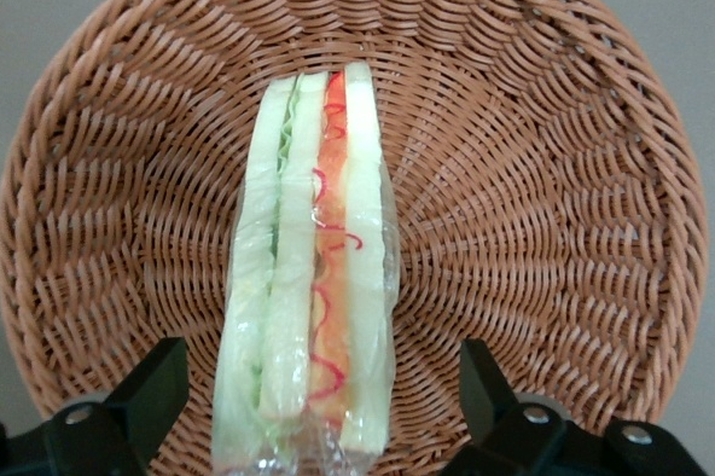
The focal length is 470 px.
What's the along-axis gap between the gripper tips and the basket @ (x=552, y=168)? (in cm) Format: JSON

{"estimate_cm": 7.8}

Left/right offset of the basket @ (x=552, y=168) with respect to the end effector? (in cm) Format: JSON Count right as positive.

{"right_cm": 10.7}

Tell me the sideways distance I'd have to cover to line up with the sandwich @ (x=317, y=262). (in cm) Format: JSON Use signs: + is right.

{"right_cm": -0.2}

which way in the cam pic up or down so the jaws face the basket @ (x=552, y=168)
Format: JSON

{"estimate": "up"}

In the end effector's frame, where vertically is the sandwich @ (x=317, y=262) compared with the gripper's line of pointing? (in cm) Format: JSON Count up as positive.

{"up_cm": 3.5}

